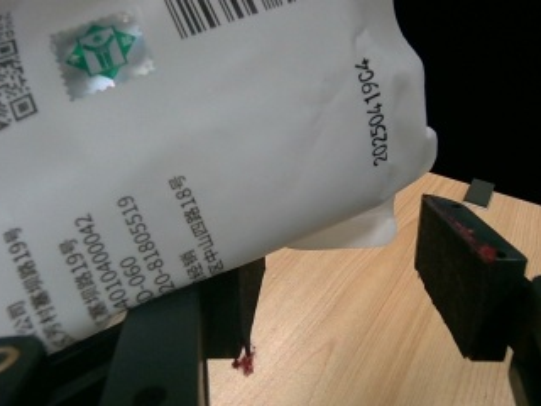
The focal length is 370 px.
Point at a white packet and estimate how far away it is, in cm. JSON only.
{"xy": [173, 146], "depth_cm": 5.2}
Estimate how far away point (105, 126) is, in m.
0.051
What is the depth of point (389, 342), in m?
0.205
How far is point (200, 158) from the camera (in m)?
0.053
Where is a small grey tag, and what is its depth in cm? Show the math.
Pixel: (100, 51)
Edge pixels: (61, 68), (142, 39)
Size in the image = √((142 − 61)² + (68 − 39)²) = 86 px
Physical size ≈ 1.2 cm
Distance = focal length × physical size / size in the image = 370 × 1.2 / 86 = 5.2 cm
